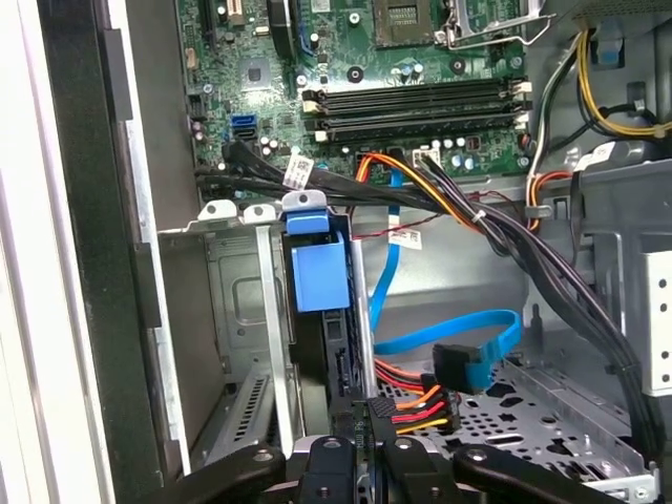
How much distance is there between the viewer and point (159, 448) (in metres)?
0.153

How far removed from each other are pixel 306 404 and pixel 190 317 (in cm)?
11.0

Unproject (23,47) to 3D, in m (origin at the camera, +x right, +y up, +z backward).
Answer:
(-0.229, 0.154, -0.305)

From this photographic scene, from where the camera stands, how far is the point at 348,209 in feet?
0.821

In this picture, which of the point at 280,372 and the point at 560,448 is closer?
the point at 280,372

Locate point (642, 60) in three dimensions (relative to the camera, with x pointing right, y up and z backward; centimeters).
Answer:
(23.6, 15.0, -31.5)

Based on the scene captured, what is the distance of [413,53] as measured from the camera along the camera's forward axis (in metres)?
0.298

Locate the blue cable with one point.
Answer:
(473, 352)

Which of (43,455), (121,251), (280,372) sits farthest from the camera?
(43,455)

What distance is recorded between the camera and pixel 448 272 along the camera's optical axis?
32.9 cm

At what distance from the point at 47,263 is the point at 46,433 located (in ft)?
0.447

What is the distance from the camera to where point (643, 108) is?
1.032 ft

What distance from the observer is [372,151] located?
0.957 ft

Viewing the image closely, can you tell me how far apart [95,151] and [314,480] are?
127 mm

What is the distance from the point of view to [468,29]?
11.58 inches

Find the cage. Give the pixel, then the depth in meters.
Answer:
(235, 305), 0.318 meters

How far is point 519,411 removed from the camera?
0.835 ft

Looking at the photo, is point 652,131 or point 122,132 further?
point 652,131

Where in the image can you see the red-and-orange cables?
[416,404]

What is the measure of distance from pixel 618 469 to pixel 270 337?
17.1cm
